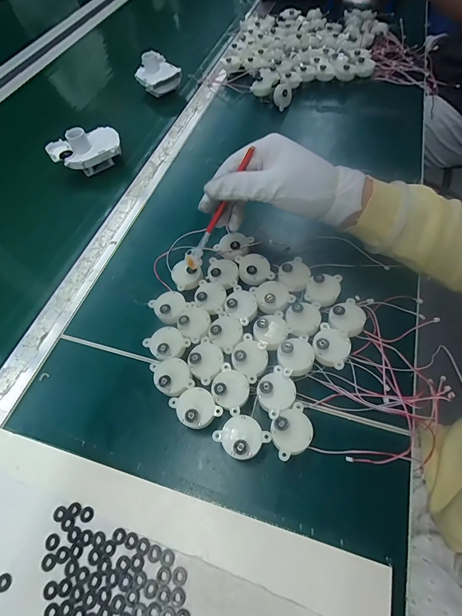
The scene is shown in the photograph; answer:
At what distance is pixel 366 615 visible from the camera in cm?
21.0

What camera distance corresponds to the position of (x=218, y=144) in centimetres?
49.9

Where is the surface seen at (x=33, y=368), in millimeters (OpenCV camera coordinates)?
(-201, 62, 328)

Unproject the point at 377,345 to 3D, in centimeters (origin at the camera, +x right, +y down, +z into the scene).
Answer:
(13.7, 3.5, 30.1)

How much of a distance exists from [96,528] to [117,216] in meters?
0.35

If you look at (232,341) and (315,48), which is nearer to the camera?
(232,341)

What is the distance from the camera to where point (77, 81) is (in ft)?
5.40

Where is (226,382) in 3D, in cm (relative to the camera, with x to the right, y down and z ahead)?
(-0.4, 6.4, 27.7)

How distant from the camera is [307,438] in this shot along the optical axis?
0.25m

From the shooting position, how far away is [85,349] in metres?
0.33

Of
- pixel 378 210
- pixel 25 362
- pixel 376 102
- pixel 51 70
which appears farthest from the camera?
pixel 51 70

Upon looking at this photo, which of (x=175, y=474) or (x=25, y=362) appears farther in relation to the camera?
(x=25, y=362)

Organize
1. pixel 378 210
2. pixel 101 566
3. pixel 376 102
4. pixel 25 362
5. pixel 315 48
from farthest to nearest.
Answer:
pixel 315 48 > pixel 376 102 > pixel 25 362 > pixel 378 210 > pixel 101 566

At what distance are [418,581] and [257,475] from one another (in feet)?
0.63

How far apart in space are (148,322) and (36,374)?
121mm

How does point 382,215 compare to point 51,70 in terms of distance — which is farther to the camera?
point 51,70

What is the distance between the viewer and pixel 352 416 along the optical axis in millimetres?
276

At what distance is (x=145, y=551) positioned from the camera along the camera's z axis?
9.39 inches

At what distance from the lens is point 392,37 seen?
0.57 metres

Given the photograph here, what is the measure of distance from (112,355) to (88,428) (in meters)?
0.07

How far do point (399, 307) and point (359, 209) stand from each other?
0.11m

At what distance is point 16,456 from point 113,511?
0.10 meters

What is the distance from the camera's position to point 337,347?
283 mm
